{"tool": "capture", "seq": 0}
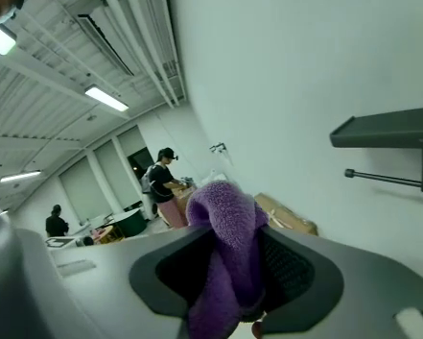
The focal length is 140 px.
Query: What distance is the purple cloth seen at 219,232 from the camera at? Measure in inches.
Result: 3.8 inches
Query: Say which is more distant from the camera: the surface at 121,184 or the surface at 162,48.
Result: The surface at 121,184
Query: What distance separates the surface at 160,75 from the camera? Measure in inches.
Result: 79.7 inches
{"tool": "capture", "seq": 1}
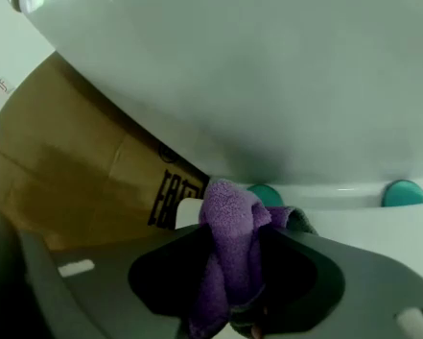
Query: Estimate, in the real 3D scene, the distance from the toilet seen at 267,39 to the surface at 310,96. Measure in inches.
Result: 1.4 inches
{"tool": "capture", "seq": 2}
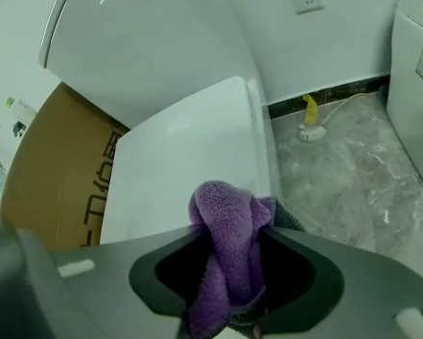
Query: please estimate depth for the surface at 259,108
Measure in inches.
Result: 7.8 inches
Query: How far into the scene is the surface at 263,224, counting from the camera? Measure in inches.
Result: 3.6 inches
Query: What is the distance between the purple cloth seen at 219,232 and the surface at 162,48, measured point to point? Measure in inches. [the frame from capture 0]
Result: 87.6 inches
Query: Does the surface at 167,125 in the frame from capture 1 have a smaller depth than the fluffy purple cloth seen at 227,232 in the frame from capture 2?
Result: No
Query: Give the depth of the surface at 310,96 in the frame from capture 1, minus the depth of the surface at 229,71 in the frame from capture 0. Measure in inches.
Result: -21.6 inches
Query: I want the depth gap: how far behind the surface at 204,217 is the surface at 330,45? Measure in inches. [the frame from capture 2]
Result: 6.8 inches
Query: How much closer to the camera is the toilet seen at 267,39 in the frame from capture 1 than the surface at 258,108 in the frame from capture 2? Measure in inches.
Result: 6.2 inches
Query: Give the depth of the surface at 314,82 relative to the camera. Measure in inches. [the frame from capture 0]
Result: 9.3 inches
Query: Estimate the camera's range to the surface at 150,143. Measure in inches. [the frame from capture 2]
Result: 9.9 inches
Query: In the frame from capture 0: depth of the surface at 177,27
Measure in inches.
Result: 44.0 inches
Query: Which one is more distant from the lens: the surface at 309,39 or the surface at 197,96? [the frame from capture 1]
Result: The surface at 197,96
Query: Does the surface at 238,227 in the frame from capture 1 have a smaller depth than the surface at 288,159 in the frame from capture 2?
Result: Yes
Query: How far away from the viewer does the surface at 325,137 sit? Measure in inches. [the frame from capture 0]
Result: 11.4 inches
